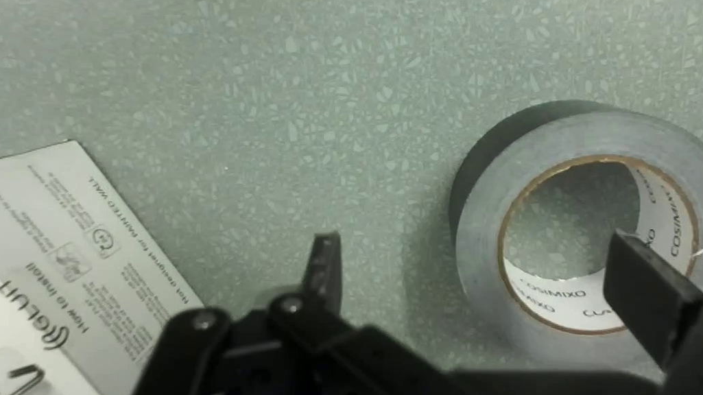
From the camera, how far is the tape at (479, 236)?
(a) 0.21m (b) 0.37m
(a)
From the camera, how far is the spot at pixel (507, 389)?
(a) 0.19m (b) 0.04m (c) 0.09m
(c)
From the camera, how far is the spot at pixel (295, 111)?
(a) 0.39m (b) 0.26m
(b)
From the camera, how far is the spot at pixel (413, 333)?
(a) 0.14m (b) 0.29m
(b)
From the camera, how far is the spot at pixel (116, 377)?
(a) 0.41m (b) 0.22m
(b)
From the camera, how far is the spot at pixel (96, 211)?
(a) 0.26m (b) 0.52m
(a)
